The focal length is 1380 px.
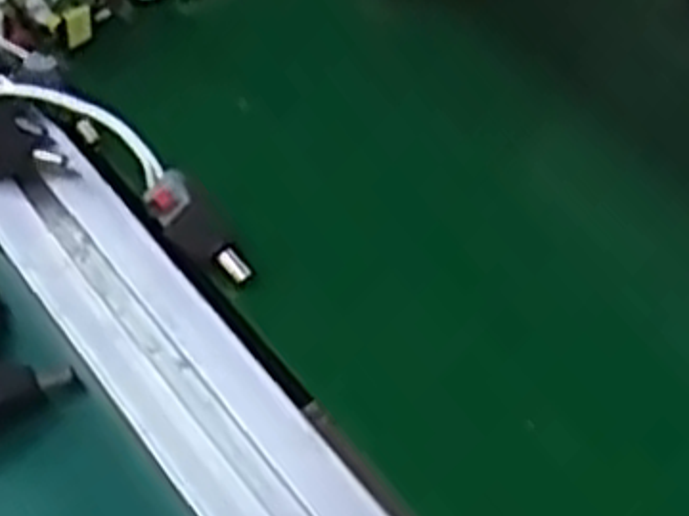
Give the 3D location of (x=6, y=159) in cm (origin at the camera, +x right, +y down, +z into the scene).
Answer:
(-11.1, -3.2, 44.6)

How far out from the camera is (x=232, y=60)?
48.9 cm

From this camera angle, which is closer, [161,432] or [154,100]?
[161,432]

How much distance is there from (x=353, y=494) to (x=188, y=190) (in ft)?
0.360

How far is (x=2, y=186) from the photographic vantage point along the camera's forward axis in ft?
1.452

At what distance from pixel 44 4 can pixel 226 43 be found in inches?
2.64

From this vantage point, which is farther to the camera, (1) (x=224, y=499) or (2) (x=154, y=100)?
(2) (x=154, y=100)

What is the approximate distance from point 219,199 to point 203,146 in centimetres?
2.5

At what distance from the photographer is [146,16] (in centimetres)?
51.2

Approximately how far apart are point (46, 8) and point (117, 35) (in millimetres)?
35

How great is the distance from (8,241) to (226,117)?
0.277 ft

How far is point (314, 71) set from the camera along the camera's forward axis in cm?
48.9

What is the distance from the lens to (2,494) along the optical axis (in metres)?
0.393

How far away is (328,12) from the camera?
1.657 ft

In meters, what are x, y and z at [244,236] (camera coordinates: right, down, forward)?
(-0.031, -0.007, 0.420)

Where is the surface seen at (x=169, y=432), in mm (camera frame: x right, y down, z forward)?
(-47, 47, 374)

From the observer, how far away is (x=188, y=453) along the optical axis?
372mm

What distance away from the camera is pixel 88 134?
1.496 feet

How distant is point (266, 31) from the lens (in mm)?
499

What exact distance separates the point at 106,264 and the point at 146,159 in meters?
0.036
